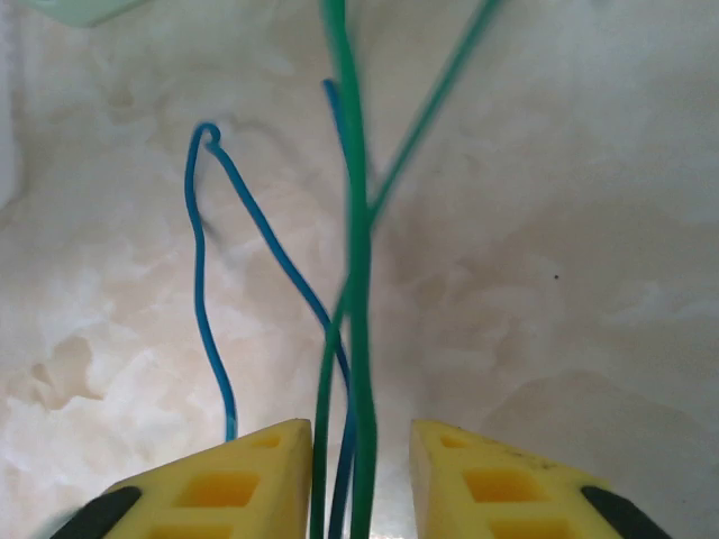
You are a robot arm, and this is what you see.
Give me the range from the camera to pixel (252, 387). roughly 5.3in
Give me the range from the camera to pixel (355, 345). roughly 4.7in
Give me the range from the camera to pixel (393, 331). roughly 4.6in
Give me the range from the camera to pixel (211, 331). roughly 5.6in
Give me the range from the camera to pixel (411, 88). roughly 4.6in
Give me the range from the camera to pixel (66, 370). roughly 6.8in
